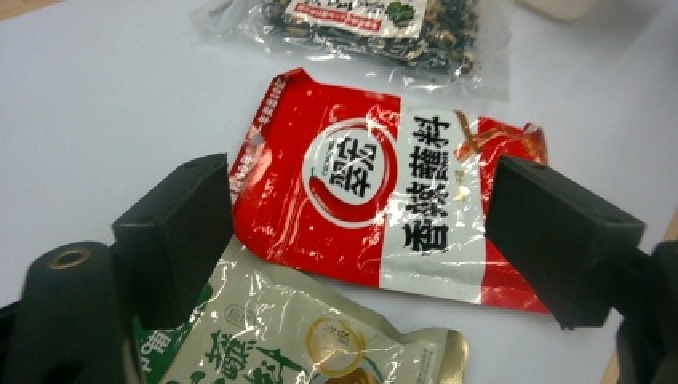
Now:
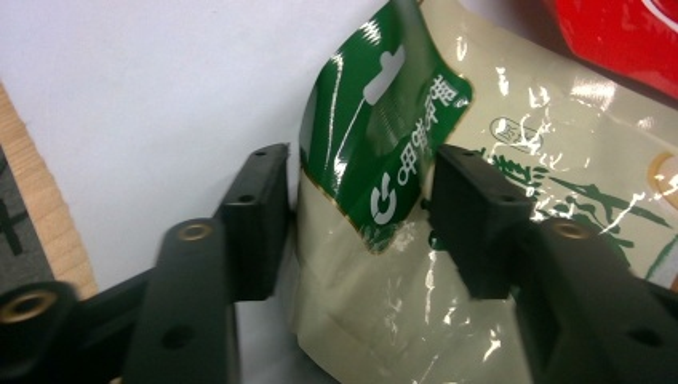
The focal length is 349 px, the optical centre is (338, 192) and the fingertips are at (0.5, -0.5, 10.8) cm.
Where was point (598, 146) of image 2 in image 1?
[287, 317]
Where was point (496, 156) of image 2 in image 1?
[227, 335]
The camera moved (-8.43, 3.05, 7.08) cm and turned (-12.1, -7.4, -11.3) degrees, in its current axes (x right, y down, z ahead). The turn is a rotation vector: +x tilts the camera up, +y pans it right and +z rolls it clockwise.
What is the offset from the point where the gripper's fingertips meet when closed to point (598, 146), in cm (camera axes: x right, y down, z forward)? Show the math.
In image 1: (287, 317)
Lens distortion: small
Without the rotation = (287, 317) rotated by (12.1, 7.4, 11.3) degrees = (319, 231)
Parallax in x = 319 − 598 = -279 px
Pixels from centre = 319 − 338 = -19 px
Depth = (focal length × move right − pixels from centre × move ahead) / parallax = (349 × (-8.43) − (-19) × 7.08) / (-279) = (-2942.07 − (-134.52)) / (-279) = -2807.55 / (-279) = 10.1 cm
Right of the camera ≈ 7.7 cm
Down from the camera ≈ -1.3 cm
Offset = (right, down, depth) − fingertips = (7.7, -1.3, 10.1) − (0.5, -0.5, 10.8) = (7.2, -0.8, -0.7) cm
If I closed now, would that point be between the fingertips? no
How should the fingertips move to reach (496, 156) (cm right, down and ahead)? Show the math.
In image 1: (227, 335)
Lens distortion: small
Without the rotation = (227, 335) rotated by (12.1, 7.4, 11.3) degrees = (263, 234)
Parallax in x = 263 − 496 = -233 px
Pixels from centre = 263 − 338 = -75 px
Depth = (focal length × move right − pixels from centre × move ahead) / parallax = (349 × (-8.43) − (-75) × 7.08) / (-233) = (-2942.07 − (-531)) / (-233) = -2411.07 / (-233) = 10.3 cm
Right of the camera = (x − centre x) × depth / focal length = (496 − 338) × 10.3 / 349 = 4.7 cm
Down from the camera = (y − centre y) × depth / focal length = (156 − 192) × 10.3 / 349 = -1.1 cm
Offset = (right, down, depth) − fingertips = (4.7, -1.1, 10.3) − (0.5, -0.5, 10.8) = (4.2, -0.6, -0.5) cm
If I closed now, would that point be between the fingertips? maybe
